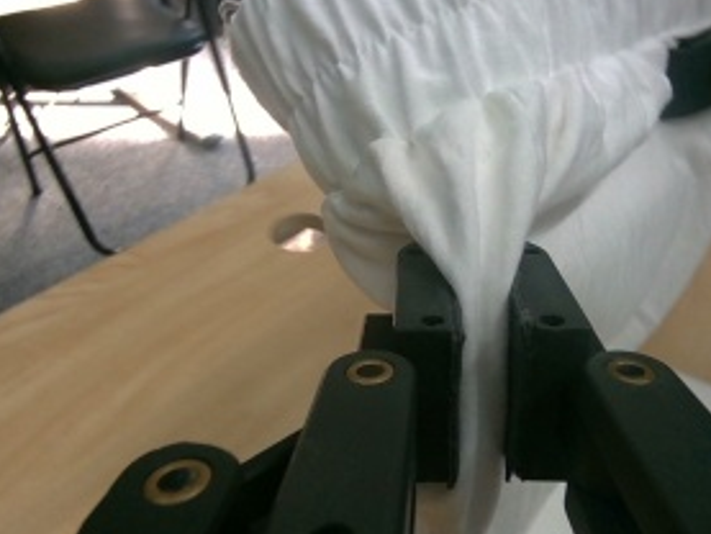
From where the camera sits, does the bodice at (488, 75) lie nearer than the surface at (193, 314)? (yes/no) Yes.
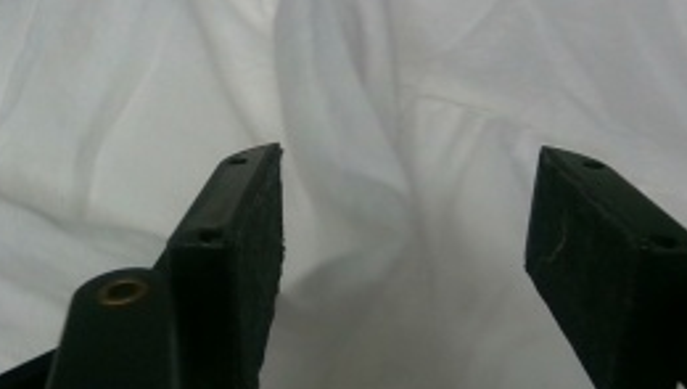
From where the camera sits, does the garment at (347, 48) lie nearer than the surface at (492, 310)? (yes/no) No.
